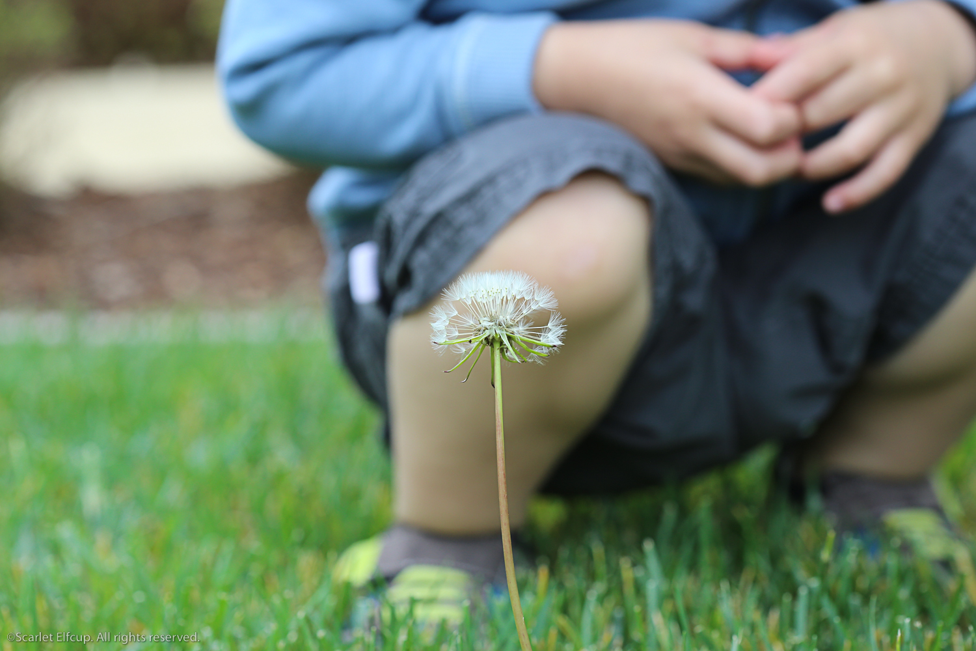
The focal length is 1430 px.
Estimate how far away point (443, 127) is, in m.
0.69
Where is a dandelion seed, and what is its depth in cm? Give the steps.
Pixel: (497, 318)
Endpoints: (431, 316), (564, 321)
Size in the image = sqrt((564 - 431)^2 + (321 - 316)^2) = 133 px
Actual size ≈ 4.3 cm
Depth = focal length * actual size / size in the image = 1430 * 4.3 / 133 = 46.2 cm
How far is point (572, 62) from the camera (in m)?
0.66
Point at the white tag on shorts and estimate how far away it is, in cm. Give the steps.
Pixel: (364, 273)
Endpoints: (364, 242), (364, 303)
Size in the image = 303 - 242 = 61 px
Actual size ≈ 2.8 cm
Depth = focal length * actual size / size in the image = 1430 * 2.8 / 61 = 65.6 cm
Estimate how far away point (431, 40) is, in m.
0.68
